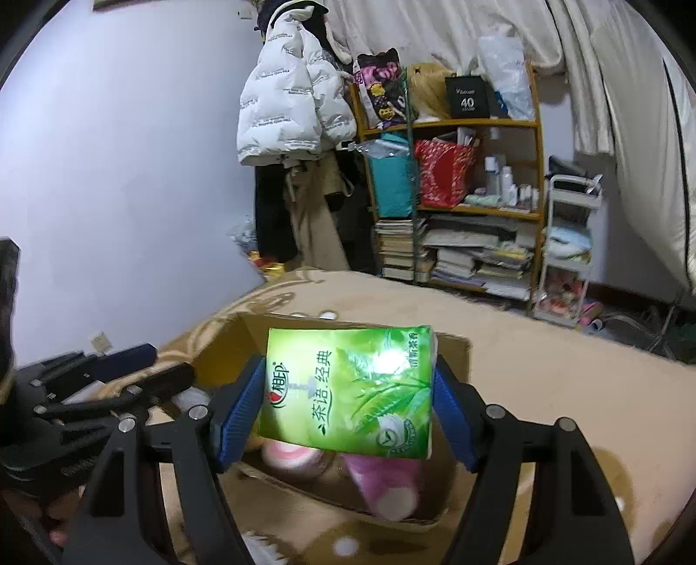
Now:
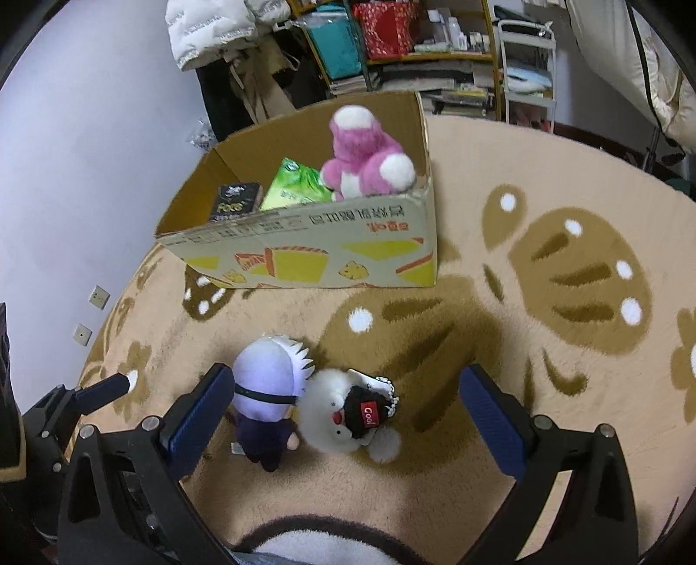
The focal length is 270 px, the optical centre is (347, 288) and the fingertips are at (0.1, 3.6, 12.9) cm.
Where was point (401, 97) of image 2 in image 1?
[453, 342]
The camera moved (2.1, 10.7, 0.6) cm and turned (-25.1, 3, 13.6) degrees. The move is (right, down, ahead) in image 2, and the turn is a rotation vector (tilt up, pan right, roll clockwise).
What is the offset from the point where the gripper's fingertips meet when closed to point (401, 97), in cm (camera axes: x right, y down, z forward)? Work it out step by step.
Same point in image 1: (453, 342)
Lens distortion: too large to triangulate
Estimated depth ≈ 19.3 cm
Right of the camera ≈ 4.9 cm
Down from the camera ≈ -17.2 cm
Offset = (right, down, depth) - fingertips = (4.9, -17.2, 19.3) - (0.1, 3.6, 12.9) = (4.8, -20.8, 6.4) cm
Would closing now pinch that exact spot? no
